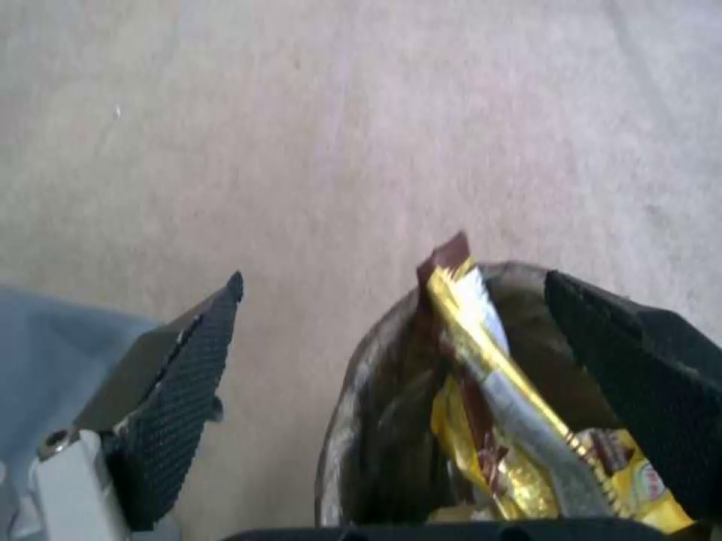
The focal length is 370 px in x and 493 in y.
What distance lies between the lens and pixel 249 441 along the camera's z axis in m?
0.451

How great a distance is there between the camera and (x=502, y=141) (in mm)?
712

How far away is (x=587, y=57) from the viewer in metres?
0.866

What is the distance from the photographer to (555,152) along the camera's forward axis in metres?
0.707

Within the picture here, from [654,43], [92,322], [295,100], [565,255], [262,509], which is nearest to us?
[262,509]

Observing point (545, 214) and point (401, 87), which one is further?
point (401, 87)

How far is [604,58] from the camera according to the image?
86.7 centimetres

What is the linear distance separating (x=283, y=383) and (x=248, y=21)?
672 mm

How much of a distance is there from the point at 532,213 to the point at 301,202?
0.392 m

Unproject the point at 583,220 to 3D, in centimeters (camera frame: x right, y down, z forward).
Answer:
(38.3, -6.9, 63.2)

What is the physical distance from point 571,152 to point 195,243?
68.9 cm

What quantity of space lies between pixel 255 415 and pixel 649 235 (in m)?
0.671

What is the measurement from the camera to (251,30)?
83.2 cm

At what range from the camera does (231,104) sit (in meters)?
0.712

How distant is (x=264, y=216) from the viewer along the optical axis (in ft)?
1.960

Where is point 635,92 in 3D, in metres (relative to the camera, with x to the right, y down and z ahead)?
(0.611, -0.302, 0.814)

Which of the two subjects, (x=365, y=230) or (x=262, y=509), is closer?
(x=262, y=509)

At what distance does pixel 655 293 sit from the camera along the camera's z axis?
0.571m

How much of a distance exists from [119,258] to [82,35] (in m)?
0.492

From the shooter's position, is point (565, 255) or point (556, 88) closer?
point (565, 255)

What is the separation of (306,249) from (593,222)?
19.20 inches

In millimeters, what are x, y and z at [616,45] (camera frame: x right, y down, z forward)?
(629, -421, 899)

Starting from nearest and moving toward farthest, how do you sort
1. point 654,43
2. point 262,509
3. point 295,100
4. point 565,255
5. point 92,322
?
point 262,509 → point 92,322 → point 565,255 → point 295,100 → point 654,43
